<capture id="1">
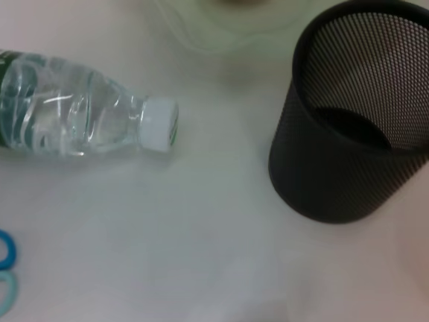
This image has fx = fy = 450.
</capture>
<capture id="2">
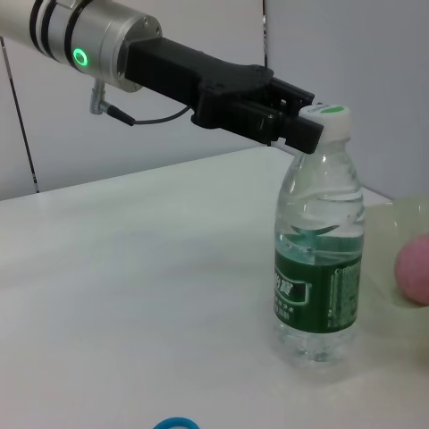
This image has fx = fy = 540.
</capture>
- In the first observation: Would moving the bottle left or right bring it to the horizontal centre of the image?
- right
